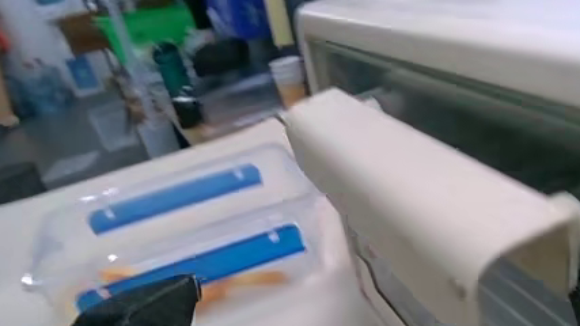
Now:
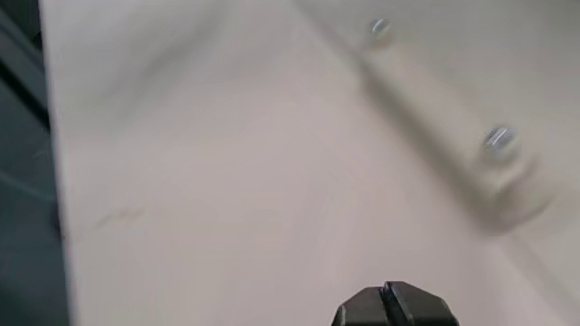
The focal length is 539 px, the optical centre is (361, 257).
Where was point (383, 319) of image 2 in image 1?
on the gripper
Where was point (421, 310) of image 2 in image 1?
on the gripper
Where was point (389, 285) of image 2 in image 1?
on the gripper
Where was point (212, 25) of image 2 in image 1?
out of view
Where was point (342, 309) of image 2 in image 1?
on the gripper
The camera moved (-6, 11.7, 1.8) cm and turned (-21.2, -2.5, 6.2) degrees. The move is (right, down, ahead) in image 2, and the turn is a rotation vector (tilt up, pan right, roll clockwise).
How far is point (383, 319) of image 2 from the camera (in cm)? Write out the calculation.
Same point in image 1: it moves with the camera, so can't triangulate
Estimated depth: about 7.6 cm
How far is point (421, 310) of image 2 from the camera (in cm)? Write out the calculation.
Same point in image 1: it moves with the camera, so can't triangulate
Estimated depth: about 7.9 cm
